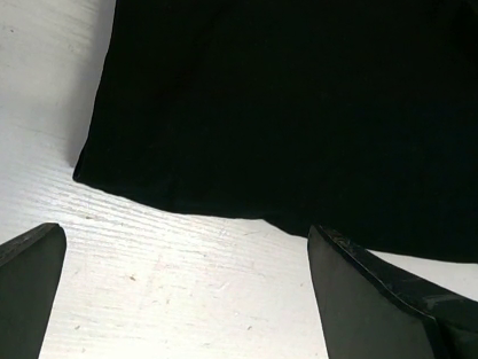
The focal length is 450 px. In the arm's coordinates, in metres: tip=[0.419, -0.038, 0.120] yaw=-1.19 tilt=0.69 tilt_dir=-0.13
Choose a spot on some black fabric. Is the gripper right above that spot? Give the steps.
Black fabric: at (337, 67)
Where the gripper would land: (123, 167)
Error right in the picture ≈ 0.124 m
Error up in the picture ≈ 0.048 m
Picture right, in the arm's axes = (cos(yaw), sin(yaw)) = (cos(-1.19), sin(-1.19)) = (0.372, -0.928)
Picture up, in the arm's axes = (-sin(yaw), cos(yaw)) = (0.928, 0.372)
Move = error right · picture right + error up · picture up = 0.124 · (0.372, -0.928) + 0.048 · (0.928, 0.372) = (0.091, -0.097) m
Target = tip + move = (0.419, -0.038) + (0.091, -0.097) = (0.510, -0.135) m
Length of the move = √(0.091² + (-0.097)²) = 0.133 m
Lined up (within 0.02 m)? 0.133 ≥ 0.02, so no
